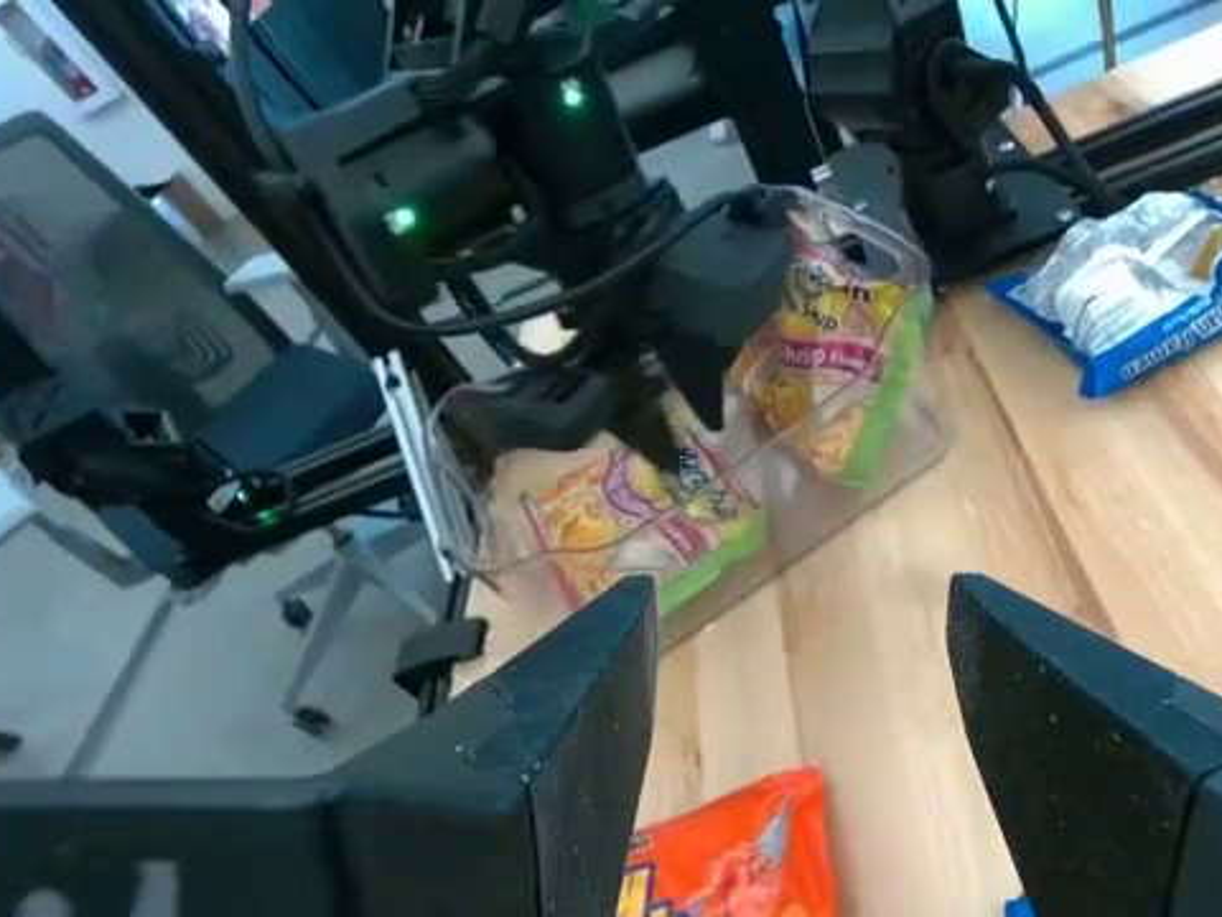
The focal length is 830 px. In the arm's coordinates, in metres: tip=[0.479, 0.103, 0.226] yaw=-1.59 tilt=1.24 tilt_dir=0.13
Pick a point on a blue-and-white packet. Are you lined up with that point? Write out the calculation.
Blue-and-white packet: at (1144, 289)
Where the gripper would land, going straight down: below the picture
Offset right in the picture: about 0.132 m
Offset up in the picture: about 0.298 m
Picture right, in the arm's axes = (cos(yaw), sin(yaw)) = (cos(-1.59), sin(-1.59)) = (-0.019, -1.000)
Picture up, in the arm's axes = (-sin(yaw), cos(yaw)) = (1.000, -0.019)
Move = offset right * picture right + offset up * picture up = 0.132 * (-0.019, -1.000) + 0.298 * (1.000, -0.019) = (0.295, -0.138) m
Goal = tip + move = (0.479, 0.103) + (0.295, -0.138) = (0.774, -0.035) m
Length of the move = sqrt(0.295^2 + (-0.138)^2) = 0.326 m
Lined up (within 0.02 m)? 0.326 >= 0.02, so no
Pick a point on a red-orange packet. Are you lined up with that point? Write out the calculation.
Red-orange packet: at (731, 862)
Where the gripper would land, going straight down: below the picture
Offset right in the picture: about -0.098 m
Offset up in the picture: about 0.059 m
Picture right, in the arm's axes = (cos(yaw), sin(yaw)) = (cos(-1.59), sin(-1.59)) = (-0.019, -1.000)
Picture up, in the arm's axes = (-sin(yaw), cos(yaw)) = (1.000, -0.019)
Move = offset right * picture right + offset up * picture up = -0.098 * (-0.019, -1.000) + 0.059 * (1.000, -0.019) = (0.061, 0.097) m
Goal = tip + move = (0.479, 0.103) + (0.061, 0.097) = (0.540, 0.200) m
Length of the move = sqrt(0.061^2 + 0.097^2) = 0.115 m
Lined up (within 0.02 m)? 0.115 >= 0.02, so no
